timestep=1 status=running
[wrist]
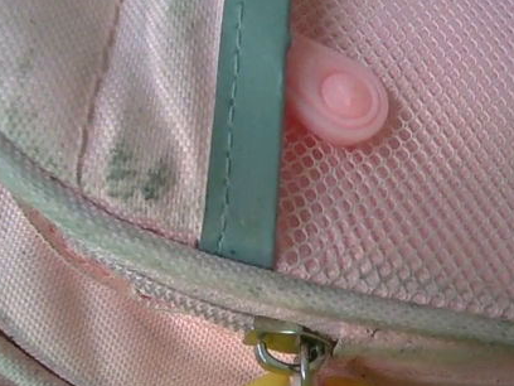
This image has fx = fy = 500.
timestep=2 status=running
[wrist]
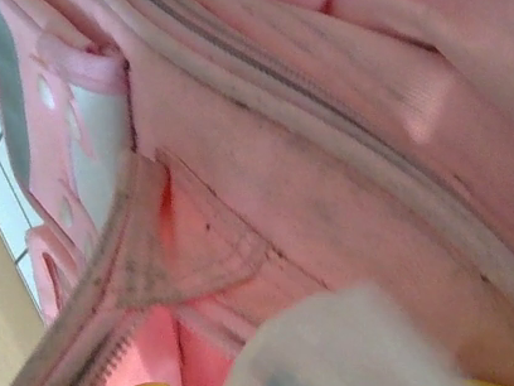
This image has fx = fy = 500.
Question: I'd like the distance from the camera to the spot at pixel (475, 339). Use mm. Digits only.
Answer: 88

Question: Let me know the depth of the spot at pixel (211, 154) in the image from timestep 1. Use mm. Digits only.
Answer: 77

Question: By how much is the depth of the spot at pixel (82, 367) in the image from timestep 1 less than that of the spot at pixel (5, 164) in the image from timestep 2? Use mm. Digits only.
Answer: 421

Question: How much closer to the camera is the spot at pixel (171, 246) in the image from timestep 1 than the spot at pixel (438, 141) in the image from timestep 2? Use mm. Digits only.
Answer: 24

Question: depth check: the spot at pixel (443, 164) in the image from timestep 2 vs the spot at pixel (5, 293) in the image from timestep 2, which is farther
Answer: spot at pixel (5, 293) in the image from timestep 2

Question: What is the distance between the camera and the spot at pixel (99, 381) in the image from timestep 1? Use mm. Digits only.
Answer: 97

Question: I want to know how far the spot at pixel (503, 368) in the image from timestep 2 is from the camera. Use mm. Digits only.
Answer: 85

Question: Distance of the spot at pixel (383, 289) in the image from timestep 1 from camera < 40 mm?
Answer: No

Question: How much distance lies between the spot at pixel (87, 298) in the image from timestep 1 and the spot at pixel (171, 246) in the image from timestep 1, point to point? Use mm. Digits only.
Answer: 37

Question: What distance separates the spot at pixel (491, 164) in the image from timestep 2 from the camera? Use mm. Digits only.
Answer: 90

